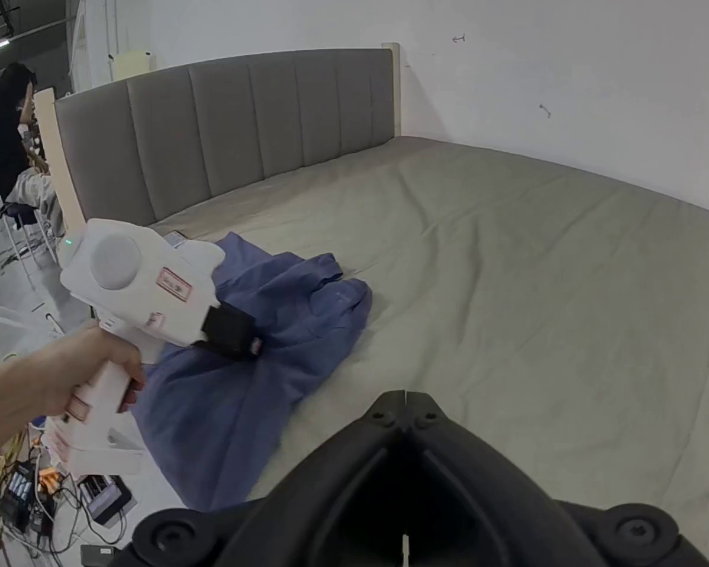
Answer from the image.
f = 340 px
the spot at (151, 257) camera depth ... 22 centimeters
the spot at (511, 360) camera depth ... 33 centimeters
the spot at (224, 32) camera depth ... 181 centimeters
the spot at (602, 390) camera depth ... 28 centimeters
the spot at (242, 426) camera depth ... 30 centimeters
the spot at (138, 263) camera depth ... 21 centimeters
